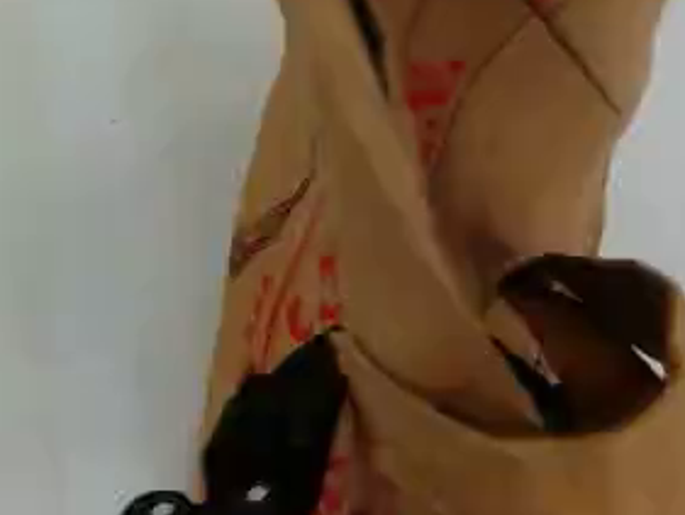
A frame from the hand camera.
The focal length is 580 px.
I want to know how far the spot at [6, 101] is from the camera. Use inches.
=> 14.5in
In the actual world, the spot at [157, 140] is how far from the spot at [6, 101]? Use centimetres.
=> 9.0cm
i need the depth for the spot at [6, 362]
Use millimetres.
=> 381mm
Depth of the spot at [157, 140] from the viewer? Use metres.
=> 0.365m
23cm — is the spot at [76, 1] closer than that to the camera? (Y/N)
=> N
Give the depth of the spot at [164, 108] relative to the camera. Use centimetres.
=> 36.3cm
